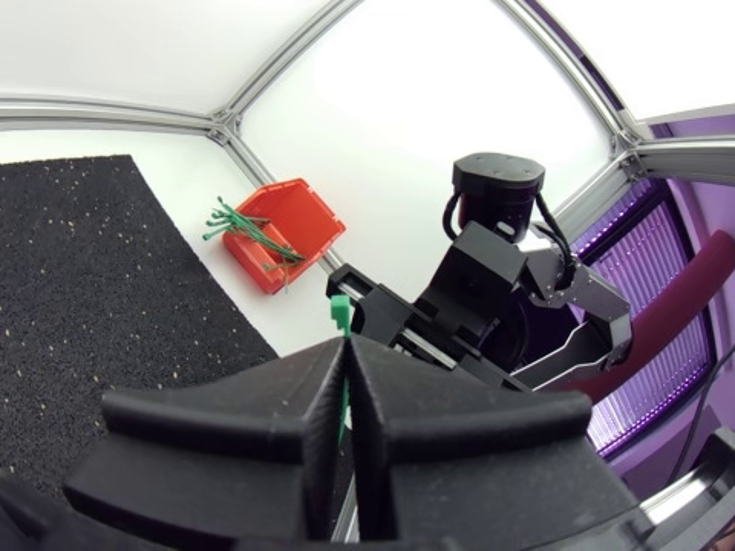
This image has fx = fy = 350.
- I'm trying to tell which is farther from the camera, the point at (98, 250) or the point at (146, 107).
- The point at (146, 107).
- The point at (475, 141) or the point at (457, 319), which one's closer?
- The point at (457, 319).
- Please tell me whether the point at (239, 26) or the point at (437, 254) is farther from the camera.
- The point at (437, 254).
